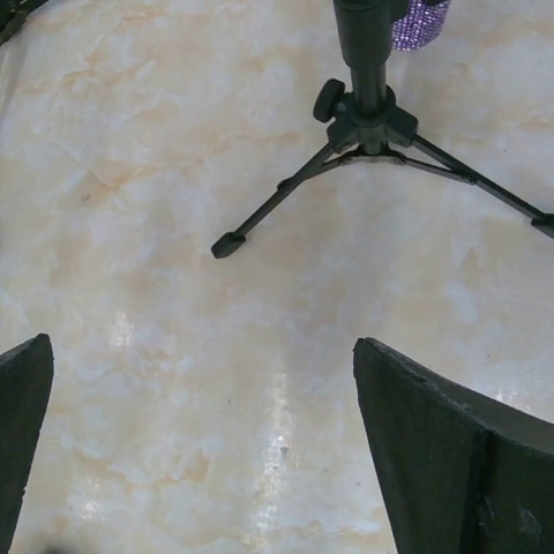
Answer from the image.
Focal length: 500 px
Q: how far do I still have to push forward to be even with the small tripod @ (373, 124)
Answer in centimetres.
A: Roughly 12.7 cm ahead of the tips.
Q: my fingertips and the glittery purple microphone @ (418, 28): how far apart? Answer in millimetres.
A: roughly 209 mm
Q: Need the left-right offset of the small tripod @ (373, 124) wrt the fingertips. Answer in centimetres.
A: 7.9 cm right, more or less.
